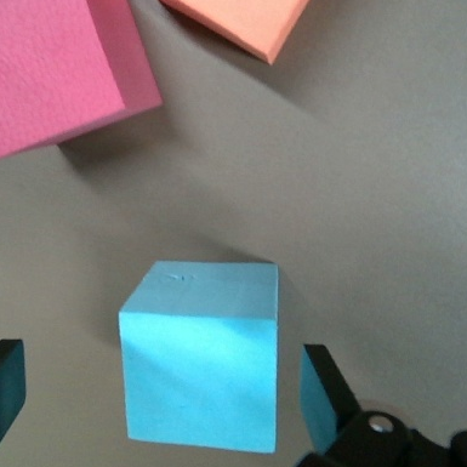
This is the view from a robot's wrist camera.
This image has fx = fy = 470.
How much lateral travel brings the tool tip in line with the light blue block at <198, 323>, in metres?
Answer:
right 0.012 metres
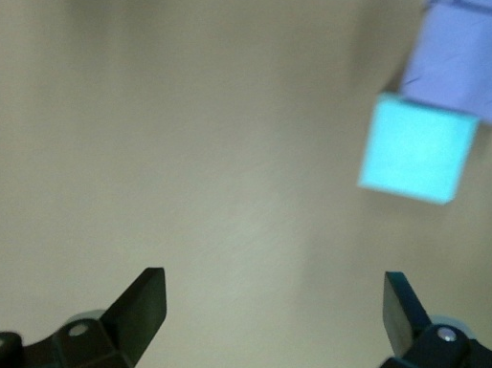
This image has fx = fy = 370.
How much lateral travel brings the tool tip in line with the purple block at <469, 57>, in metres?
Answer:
right 0.114 metres
